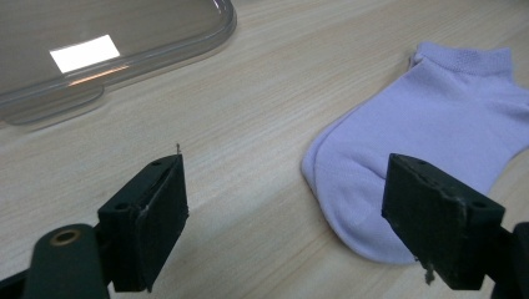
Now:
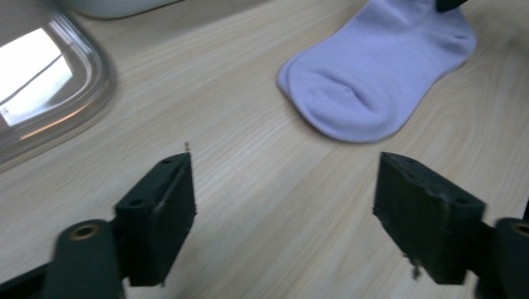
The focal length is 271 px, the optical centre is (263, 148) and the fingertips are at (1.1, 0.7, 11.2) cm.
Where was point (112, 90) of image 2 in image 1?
[233, 29]
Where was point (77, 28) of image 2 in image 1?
out of view
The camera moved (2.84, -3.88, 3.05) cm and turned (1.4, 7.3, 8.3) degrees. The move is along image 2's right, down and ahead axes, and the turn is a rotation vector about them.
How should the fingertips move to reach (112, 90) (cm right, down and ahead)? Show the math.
In image 1: (233, 29)
Lens distortion: small
Corrected for the turn = (233, 29) rotated by (-1.4, -7.3, -8.3) degrees = (181, 42)
Parallax in x = 181 - 112 = 69 px
Pixels from centre = 181 - 263 = -82 px
Depth = (focal length × move right - pixels from centre × move ahead) / parallax = (271 × 2.84 - (-82) × 3.05) / 69 = (769.64 - (-250.1)) / 69 = 1019.74 / 69 = 14.8 cm
Right of the camera = (x - centre x) × depth / focal length = (112 - 263) × 14.8 / 271 = -8.2 cm
Down from the camera = (y - centre y) × depth / focal length = (90 - 148) × 14.8 / 271 = -3.2 cm
Offset = (right, down, depth) - fingertips = (-8.2, -3.2, 14.8) - (1.1, 0.7, 11.2) = (-9.3, -3.9, 3.6) cm
Between the fingers? no
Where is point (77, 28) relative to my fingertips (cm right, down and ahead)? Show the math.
In image 1: out of view, so can't triangulate
Depth ≈ 16.2 cm
Right of the camera ≈ -11.2 cm
Down from the camera ≈ -7.3 cm
Offset = (right, down, depth) - fingertips = (-11.2, -7.3, 16.2) - (1.1, 0.7, 11.2) = (-12.3, -8.0, 5.0) cm
Between the fingers? no
